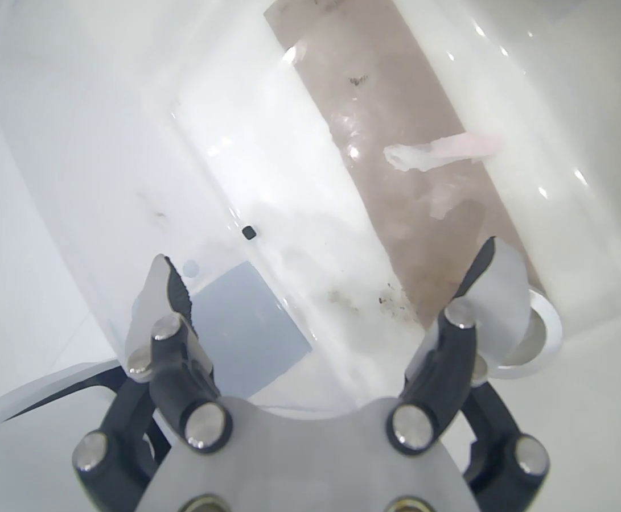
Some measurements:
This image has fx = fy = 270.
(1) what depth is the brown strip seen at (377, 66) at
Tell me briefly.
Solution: Roughly 5.1 inches from the viewpoint.
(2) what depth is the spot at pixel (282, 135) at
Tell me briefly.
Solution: Roughly 6.3 inches from the viewpoint.
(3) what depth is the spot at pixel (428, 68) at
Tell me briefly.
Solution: Roughly 4.8 inches from the viewpoint.
